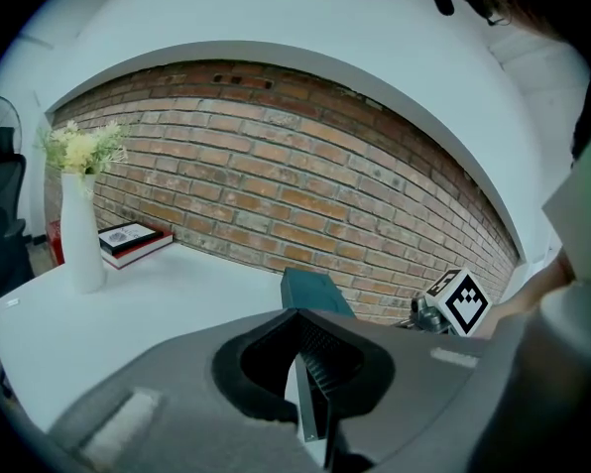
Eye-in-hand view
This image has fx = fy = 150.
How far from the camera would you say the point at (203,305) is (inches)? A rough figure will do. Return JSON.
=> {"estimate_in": 11}
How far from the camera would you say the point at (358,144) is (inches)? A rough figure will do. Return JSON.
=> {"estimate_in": 17}
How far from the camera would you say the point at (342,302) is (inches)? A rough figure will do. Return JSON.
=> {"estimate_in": 14}
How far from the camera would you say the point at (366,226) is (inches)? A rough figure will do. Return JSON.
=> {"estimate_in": 20}
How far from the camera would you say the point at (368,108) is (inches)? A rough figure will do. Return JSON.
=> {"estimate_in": 16}
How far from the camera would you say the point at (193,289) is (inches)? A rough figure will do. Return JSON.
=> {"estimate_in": 13}
